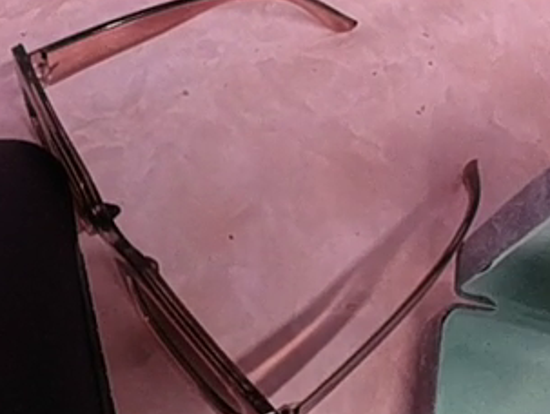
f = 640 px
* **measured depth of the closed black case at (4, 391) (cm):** 15
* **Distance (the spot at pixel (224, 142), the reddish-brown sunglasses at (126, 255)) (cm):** 7
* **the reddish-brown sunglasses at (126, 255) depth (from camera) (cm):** 19
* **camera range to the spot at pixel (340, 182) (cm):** 24
